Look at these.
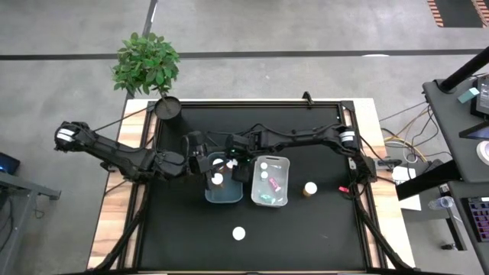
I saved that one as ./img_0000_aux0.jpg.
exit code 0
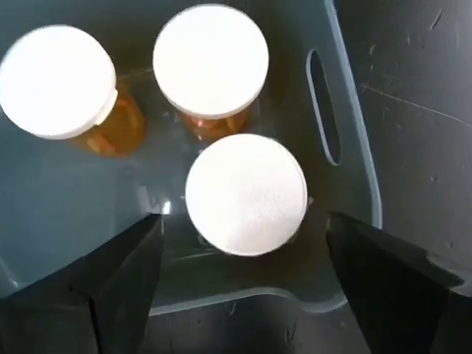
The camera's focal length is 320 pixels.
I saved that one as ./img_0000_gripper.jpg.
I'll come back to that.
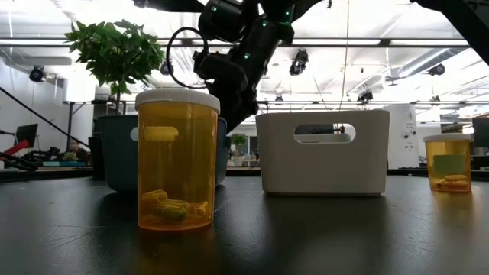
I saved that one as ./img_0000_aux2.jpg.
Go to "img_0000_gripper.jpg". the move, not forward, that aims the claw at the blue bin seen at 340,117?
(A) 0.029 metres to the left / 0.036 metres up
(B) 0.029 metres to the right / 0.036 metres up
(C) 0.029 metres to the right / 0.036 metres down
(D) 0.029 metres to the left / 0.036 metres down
(B) 0.029 metres to the right / 0.036 metres up
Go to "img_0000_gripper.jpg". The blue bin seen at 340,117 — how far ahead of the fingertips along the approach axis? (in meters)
0.011 metres
